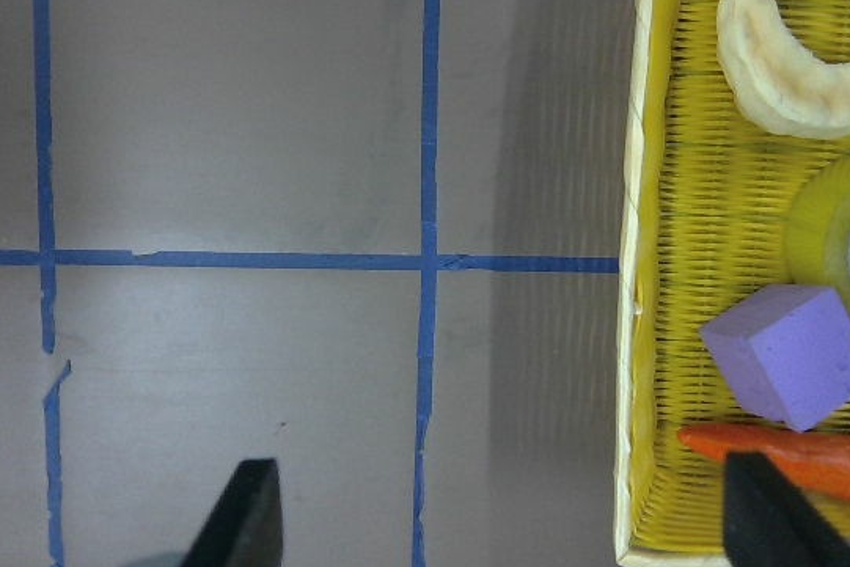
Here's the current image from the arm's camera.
gripper advance to level with the tape	26 cm
lateral and vertical TCP move to the tape	Right: 20 cm; up: 3 cm
